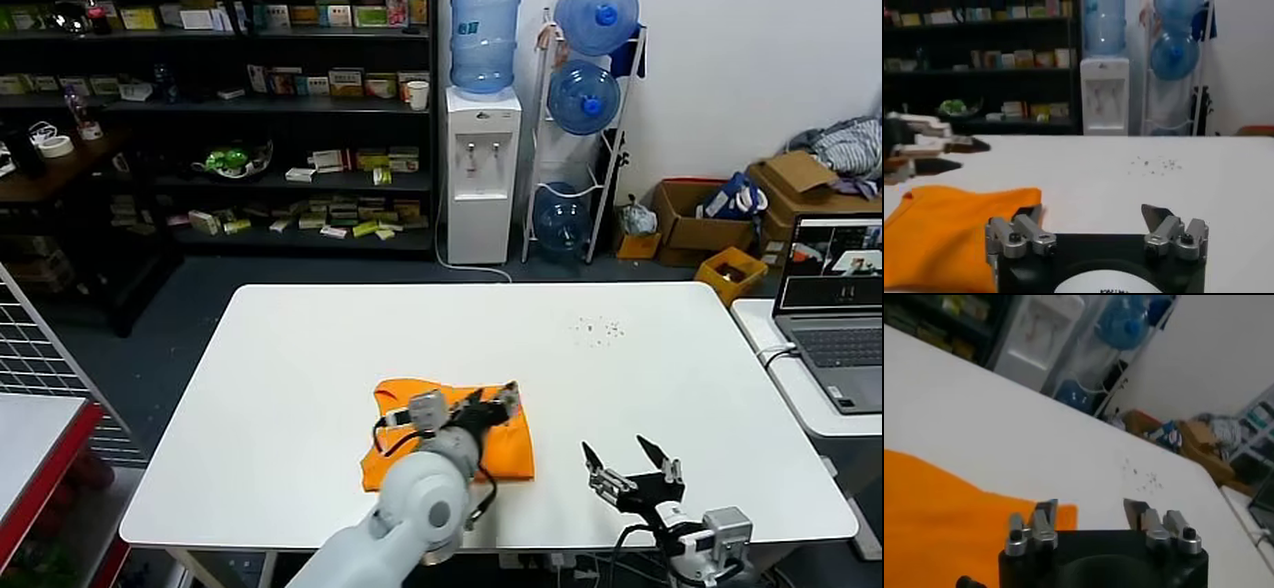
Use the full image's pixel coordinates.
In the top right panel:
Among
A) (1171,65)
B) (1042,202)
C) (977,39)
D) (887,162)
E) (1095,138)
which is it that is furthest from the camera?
(977,39)

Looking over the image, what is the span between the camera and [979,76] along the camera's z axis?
213.3 cm

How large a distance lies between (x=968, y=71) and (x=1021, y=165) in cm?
151.9

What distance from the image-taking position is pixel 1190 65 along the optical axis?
1440 mm

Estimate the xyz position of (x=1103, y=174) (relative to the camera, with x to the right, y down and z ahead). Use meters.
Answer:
(0.052, 0.059, 0.553)

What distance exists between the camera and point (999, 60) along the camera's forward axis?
6.438ft

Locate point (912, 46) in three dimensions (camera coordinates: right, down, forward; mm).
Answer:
(-1364, -814, 2147)

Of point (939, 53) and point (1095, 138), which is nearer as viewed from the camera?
point (1095, 138)

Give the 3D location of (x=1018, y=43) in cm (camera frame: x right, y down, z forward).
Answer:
(-45.6, -77.7, 199.5)

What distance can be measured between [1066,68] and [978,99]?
918 mm

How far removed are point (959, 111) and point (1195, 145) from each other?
179.8 centimetres

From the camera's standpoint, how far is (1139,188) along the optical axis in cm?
49.9

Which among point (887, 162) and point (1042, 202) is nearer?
point (887, 162)

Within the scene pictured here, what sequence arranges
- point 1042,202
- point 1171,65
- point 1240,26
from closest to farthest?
point 1042,202, point 1171,65, point 1240,26

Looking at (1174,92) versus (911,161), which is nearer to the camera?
(911,161)

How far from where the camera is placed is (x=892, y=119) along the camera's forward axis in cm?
25.1

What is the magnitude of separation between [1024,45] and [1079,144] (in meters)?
1.56

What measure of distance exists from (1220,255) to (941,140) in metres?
0.37

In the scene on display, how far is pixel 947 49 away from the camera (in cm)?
211.0

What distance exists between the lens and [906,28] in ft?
6.09

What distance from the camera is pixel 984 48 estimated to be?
2.05 m

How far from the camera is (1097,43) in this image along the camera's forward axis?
5.313ft

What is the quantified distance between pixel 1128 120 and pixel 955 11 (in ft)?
4.56
